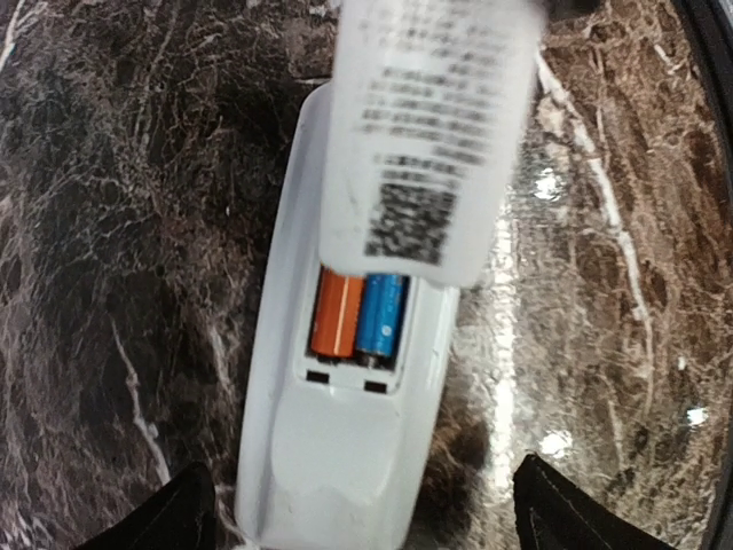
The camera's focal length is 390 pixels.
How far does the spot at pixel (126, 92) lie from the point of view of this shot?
Around 11.2 cm.
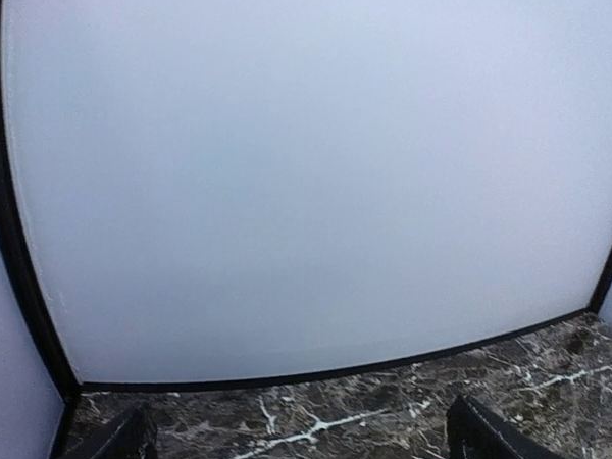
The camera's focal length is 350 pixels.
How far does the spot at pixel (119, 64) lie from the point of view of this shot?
Around 32.2 cm.
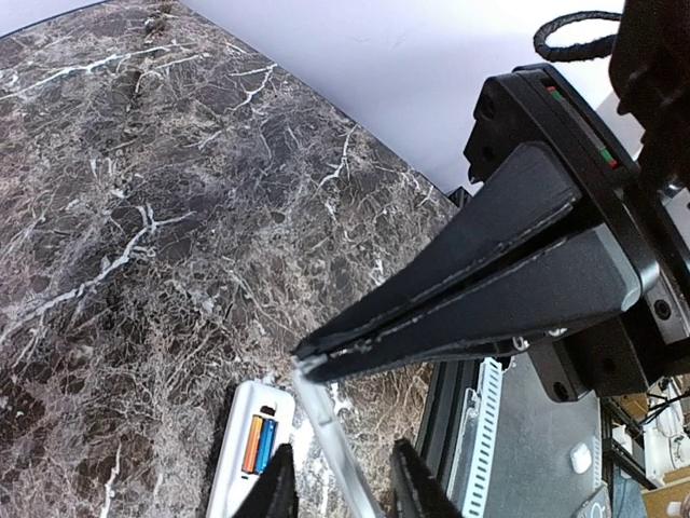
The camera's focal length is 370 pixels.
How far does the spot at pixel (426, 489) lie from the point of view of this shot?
Around 6.8 cm.
